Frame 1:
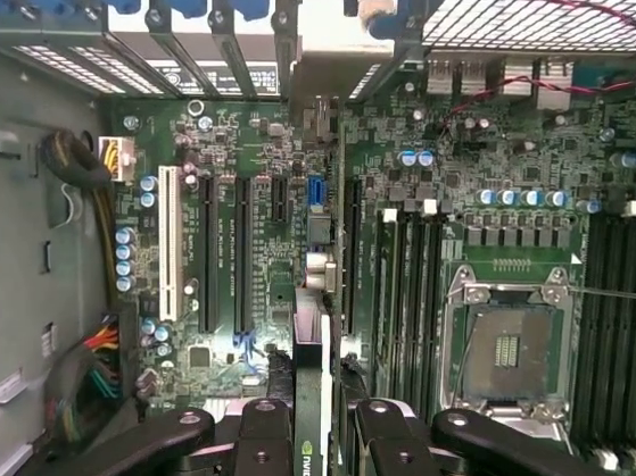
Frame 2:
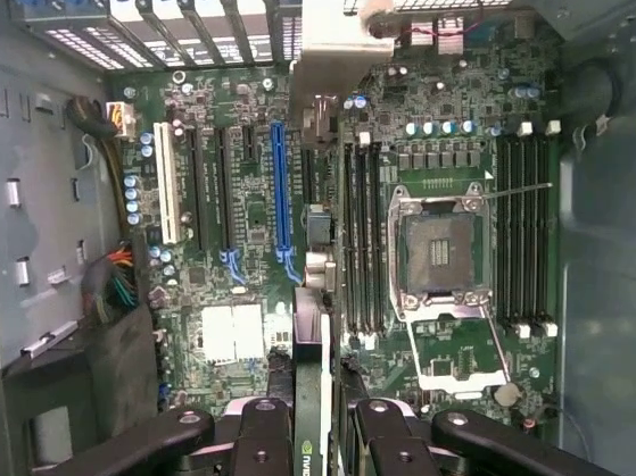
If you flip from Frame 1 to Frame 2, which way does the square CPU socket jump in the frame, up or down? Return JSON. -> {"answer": "up"}
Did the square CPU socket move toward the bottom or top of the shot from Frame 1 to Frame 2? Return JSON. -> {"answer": "top"}
